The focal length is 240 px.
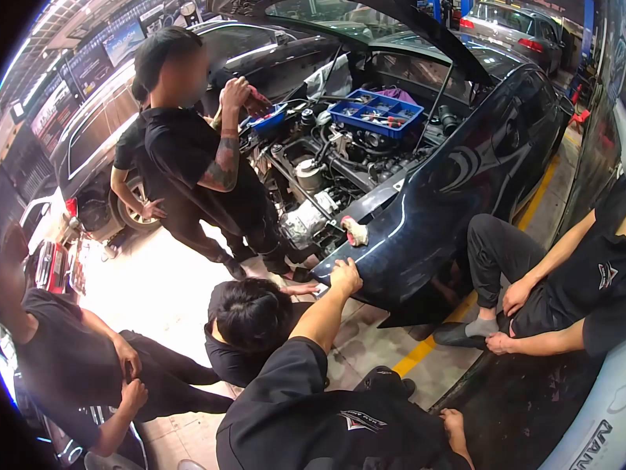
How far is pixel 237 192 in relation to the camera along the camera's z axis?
92.2 centimetres

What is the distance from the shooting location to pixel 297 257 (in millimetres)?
1452

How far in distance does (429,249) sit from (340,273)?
0.84 m

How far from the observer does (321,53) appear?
2.23 meters

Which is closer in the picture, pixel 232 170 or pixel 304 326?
pixel 304 326

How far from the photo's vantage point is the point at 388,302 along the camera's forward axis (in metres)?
0.84

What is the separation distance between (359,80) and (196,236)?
1.62m

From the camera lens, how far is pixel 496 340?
598mm

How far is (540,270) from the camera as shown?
48.0cm

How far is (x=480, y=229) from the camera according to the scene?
62.4cm

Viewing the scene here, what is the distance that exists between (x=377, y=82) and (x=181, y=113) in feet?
4.77

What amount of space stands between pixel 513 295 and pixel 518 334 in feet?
0.47

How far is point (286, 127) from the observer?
1.48 meters

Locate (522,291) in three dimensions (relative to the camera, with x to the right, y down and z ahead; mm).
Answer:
(645, 187, 518)

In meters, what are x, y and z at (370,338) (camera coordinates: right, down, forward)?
(0.353, 0.657, 1.391)

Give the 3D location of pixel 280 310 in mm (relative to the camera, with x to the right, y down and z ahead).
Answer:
(-94, 211, 652)

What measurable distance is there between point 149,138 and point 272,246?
2.652ft

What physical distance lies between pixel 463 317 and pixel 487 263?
2.823ft

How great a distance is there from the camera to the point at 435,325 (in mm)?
944
